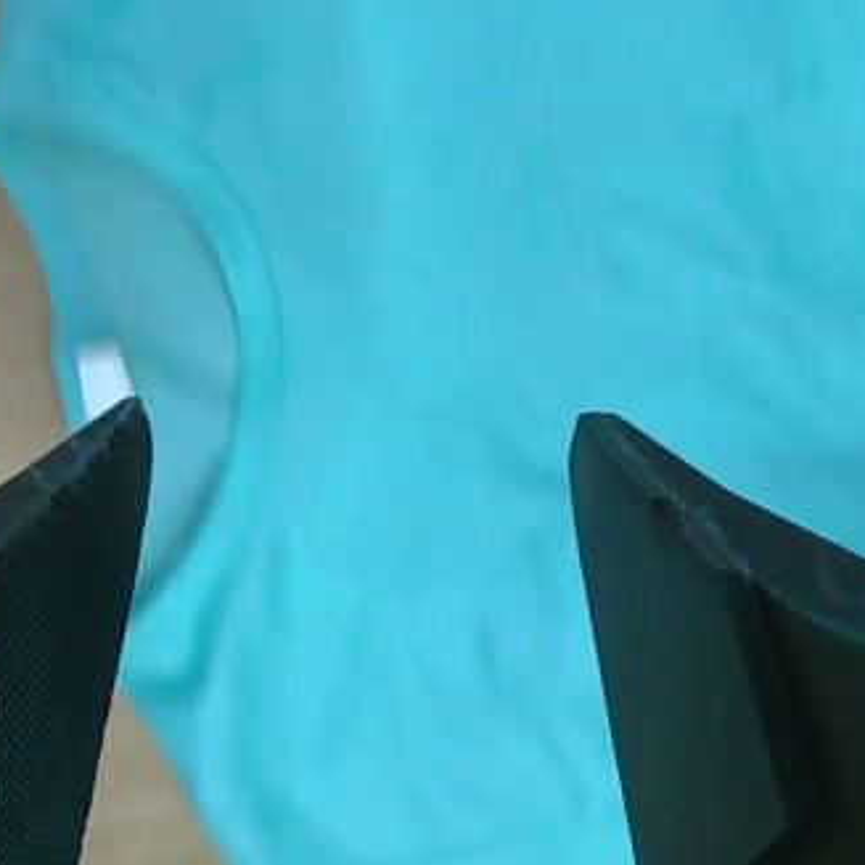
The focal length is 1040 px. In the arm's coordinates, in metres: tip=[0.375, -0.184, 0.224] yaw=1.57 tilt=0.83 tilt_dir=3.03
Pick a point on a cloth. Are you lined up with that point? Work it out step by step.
Cloth: pixel (503, 48)
Going straight down, the gripper lands at: (300, 319)
Offset right in the picture ≈ 0.069 m
Offset up in the picture ≈ 0.093 m
Picture right, in the arm's axes = (cos(yaw), sin(yaw)) = (cos(1.57), sin(1.57)) = (0.001, 1.000)
Picture up, in the arm's axes = (-sin(yaw), cos(yaw)) = (-1.000, 0.001)
Move = offset right × picture right + offset up × picture up = 0.069 × (0.001, 1.000) + 0.093 × (-1.000, 0.001) = (-0.093, 0.069) m
Goal = tip + move = (0.375, -0.184) + (-0.093, 0.069) = (0.282, -0.115) m
Distance to move = √((-0.093)² + 0.069²) = 0.116 m
Lined up (within 0.02 m)? 0.116 ≥ 0.02, so no
